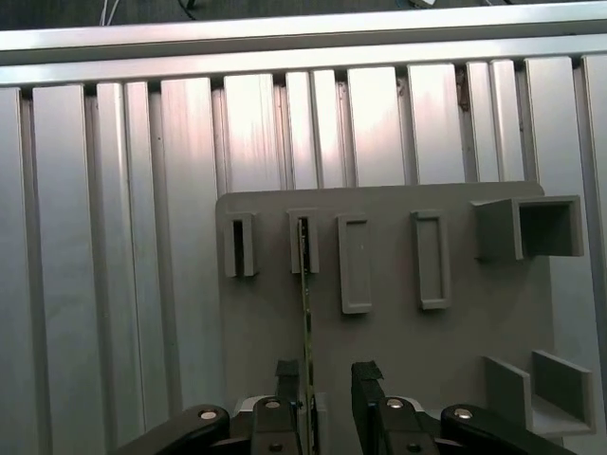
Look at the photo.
The depth of the grey fixture plate at (454, 332) is 9 inches.
In the real scene, the grey fixture plate at (454, 332) and the point at (372, 123) are separated by 6 inches, point to point.
The Euclidean distance from the point at (502, 225) to the point at (73, 60) measures 11 inches.
The photo places the point at (75, 184) at a depth of 9 inches.
Taking depth into account, the point at (75, 184) and the point at (20, 57) are 3 inches apart.
